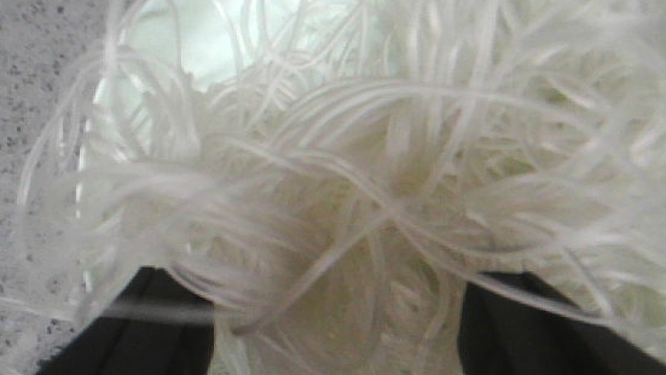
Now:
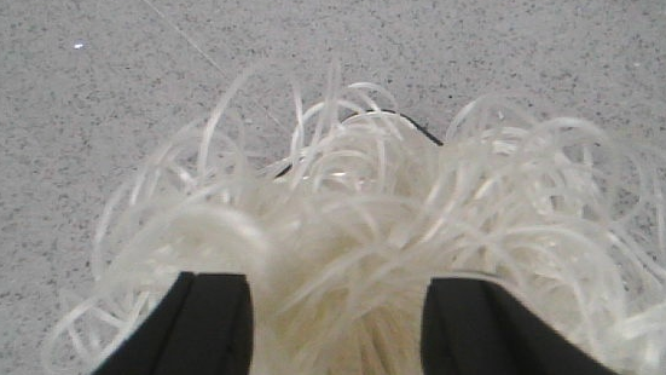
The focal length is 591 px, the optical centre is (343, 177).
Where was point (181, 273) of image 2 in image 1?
on the gripper
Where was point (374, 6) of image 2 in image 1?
out of view
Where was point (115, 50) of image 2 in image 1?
out of view
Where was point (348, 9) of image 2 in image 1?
out of view
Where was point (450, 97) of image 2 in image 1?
out of view
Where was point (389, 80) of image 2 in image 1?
out of view
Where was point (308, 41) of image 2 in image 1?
out of view
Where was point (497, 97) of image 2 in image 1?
out of view
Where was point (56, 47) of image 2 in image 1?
out of view
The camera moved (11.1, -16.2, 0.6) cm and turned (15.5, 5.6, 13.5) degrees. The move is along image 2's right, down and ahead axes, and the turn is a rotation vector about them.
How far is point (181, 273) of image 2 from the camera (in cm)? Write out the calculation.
Same point in image 1: it moves with the camera, so can't triangulate
Depth ≈ 10.9 cm
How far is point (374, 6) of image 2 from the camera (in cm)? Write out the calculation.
Same point in image 1: out of view, so can't triangulate
Depth ≈ 32.8 cm
